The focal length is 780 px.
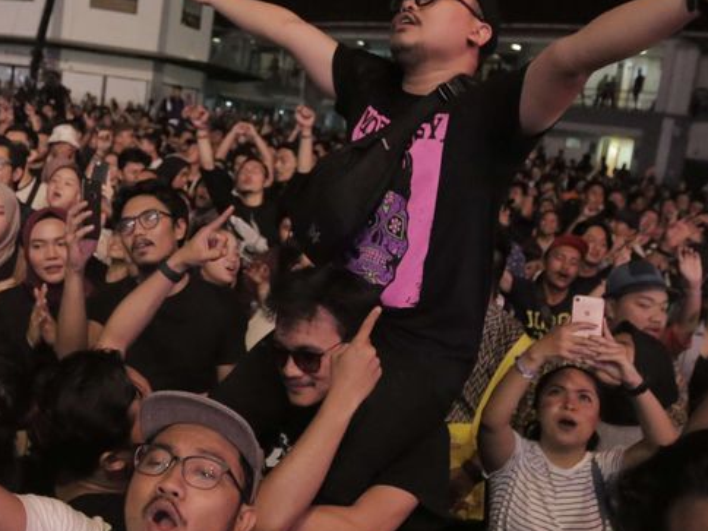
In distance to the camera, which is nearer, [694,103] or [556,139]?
[694,103]

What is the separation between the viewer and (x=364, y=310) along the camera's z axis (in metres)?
2.35

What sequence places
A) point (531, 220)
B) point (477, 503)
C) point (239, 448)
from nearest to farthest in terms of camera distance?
point (239, 448) < point (477, 503) < point (531, 220)

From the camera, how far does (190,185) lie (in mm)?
7795

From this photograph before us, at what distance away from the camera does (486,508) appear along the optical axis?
10.9 feet

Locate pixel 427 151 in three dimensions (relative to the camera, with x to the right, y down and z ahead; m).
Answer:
(0.21, -0.34, 2.31)

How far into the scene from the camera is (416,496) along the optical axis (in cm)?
235

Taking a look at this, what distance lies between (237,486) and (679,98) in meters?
26.3

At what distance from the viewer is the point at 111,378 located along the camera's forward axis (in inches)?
102

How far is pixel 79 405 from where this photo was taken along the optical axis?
2.51 m

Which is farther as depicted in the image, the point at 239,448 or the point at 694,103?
the point at 694,103

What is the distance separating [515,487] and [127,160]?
6652 millimetres

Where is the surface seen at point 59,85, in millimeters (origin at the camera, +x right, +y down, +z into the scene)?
(-7691, -4682, 19270)

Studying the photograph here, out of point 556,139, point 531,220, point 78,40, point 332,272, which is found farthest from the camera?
point 556,139

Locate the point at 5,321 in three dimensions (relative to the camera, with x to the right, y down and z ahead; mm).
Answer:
(-1675, 265, 3576)

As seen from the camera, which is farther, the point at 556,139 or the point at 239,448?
the point at 556,139

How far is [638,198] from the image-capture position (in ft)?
47.0

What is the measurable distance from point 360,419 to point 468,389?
177 centimetres

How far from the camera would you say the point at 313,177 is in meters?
2.41

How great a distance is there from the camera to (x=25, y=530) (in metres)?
1.86

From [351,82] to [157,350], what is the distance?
1.79 metres

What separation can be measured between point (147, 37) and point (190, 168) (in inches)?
781

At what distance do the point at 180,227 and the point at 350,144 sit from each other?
2.11 m
